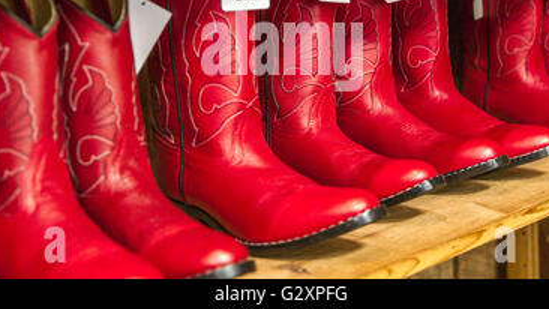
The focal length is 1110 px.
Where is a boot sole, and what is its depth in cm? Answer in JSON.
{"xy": [296, 240], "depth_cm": 83.3}
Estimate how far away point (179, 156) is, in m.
0.918
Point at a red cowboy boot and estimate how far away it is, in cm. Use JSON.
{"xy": [224, 104], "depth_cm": 89.9}
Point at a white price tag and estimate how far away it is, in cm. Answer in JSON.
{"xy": [144, 26], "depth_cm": 87.4}
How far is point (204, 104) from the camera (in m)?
0.898
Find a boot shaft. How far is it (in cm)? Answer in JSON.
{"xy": [198, 38], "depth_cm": 89.2}
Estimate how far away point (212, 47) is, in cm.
89.2
